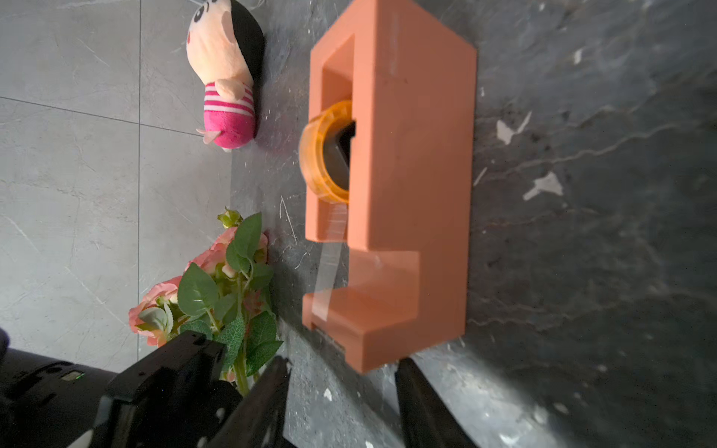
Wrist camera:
What's the distance from my viewpoint to the orange block tape dispenser seen at (x=418, y=155)? Reply in plain English.
Answer: It's about 8.5 cm away.
For this image, determine the depth of the spot at (x=313, y=419). Reply in plain English.
Answer: I'd estimate 22.2 cm.
When you look at this picture and think about how far things are from the camera, which would you say is nearer, the spot at (x=67, y=229) or the spot at (x=491, y=286)? Reply in plain English.
Answer: The spot at (x=491, y=286) is closer to the camera.
What's the depth to the spot at (x=390, y=163)? Reply in plain English.
Answer: Maybe 7.8 cm.
